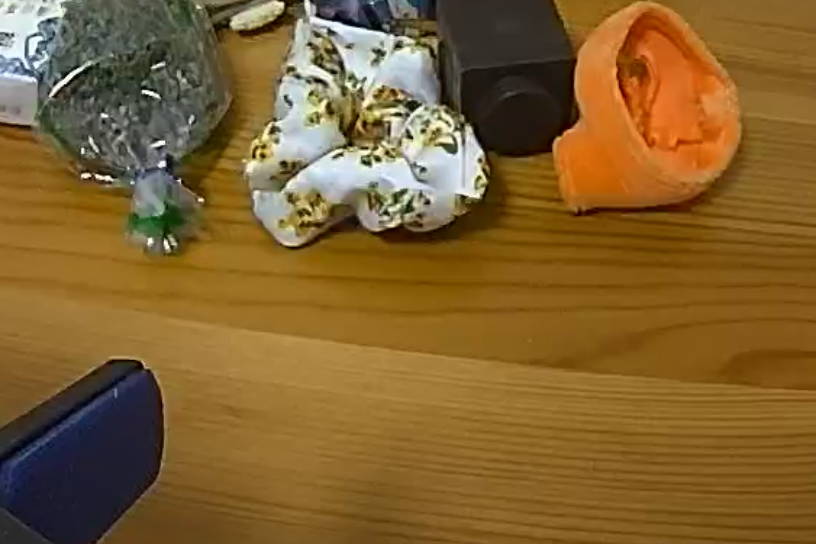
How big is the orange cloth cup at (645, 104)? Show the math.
Actual span ≈ 5.8 cm
Opposite edges: (638, 3), (652, 205)
Apparent span = sqrt((652 - 638)^2 + (205 - 3)^2) = 202 px
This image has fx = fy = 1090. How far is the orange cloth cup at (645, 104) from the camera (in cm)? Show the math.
Depth = focal length * actual span / apparent span = 1090 * 5.8 / 202 = 31.3 cm
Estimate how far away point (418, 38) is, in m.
0.310
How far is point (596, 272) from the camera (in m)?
0.282
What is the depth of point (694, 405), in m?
0.252
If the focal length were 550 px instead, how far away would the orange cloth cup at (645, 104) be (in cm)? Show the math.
Depth = focal length * actual span / apparent span = 550 * 5.8 / 202 = 15.8 cm
